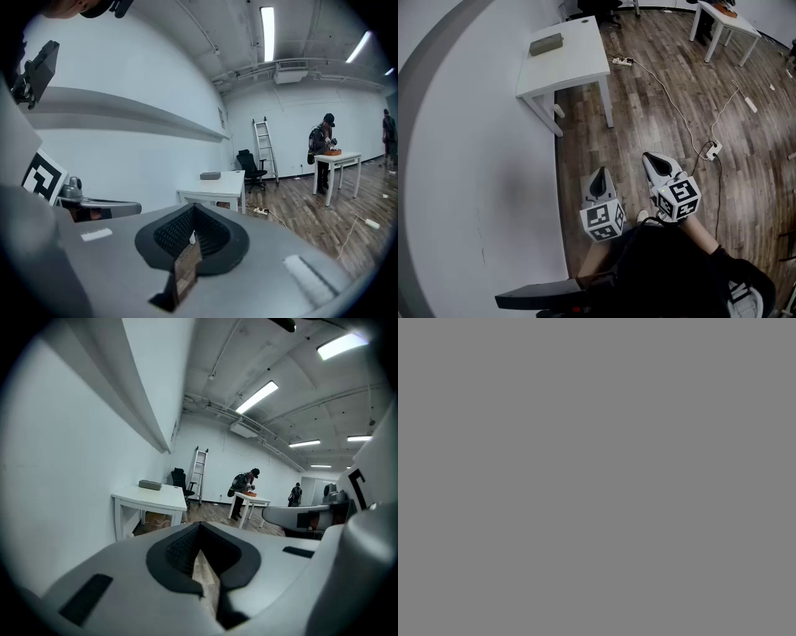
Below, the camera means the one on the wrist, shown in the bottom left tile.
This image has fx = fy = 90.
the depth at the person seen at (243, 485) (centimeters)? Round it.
That's 242 cm.
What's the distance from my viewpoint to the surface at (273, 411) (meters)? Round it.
That's 2.21 m.
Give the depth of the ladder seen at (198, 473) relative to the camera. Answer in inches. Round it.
Estimated at 125 in.
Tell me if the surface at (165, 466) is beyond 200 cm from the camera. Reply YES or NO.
YES
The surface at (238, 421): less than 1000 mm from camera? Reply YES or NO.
NO
